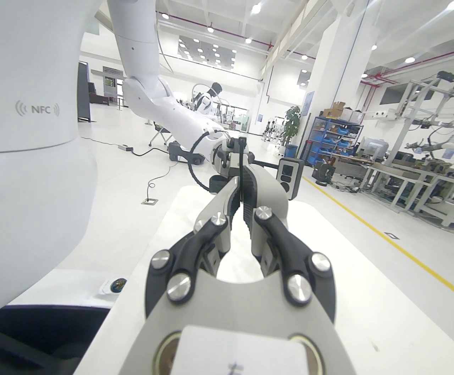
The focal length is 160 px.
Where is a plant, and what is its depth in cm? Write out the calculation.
Location: (292, 115)
Endpoints: (288, 143), (294, 105)
Span in the image = sqrt((294 - 288)^2 + (143 - 105)^2) = 38 px
Real span ≈ 124.9 cm
Depth = focal length * real span / span in the image = 160 * 124.9 / 38 = 525.9 cm
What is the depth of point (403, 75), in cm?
534.5
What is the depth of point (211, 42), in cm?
604.6
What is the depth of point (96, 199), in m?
1.503
